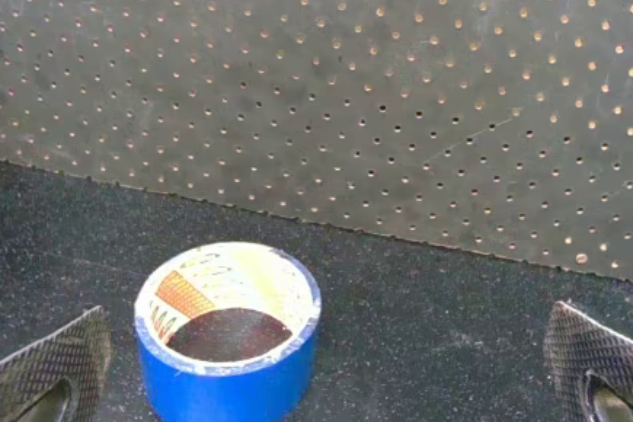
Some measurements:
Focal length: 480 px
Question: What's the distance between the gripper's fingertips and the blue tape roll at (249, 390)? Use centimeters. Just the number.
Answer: 13.3

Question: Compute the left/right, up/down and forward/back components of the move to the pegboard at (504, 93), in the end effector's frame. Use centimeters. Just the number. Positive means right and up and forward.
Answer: 11.3, -3.6, 23.3

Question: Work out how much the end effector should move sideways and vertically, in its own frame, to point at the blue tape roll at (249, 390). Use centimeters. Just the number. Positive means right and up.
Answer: -3.6, -11.2

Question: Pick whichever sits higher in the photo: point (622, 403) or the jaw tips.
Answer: the jaw tips

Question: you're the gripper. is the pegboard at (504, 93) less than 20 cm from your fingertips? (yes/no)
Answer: no

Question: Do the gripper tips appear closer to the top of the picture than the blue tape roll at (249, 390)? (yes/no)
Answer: yes

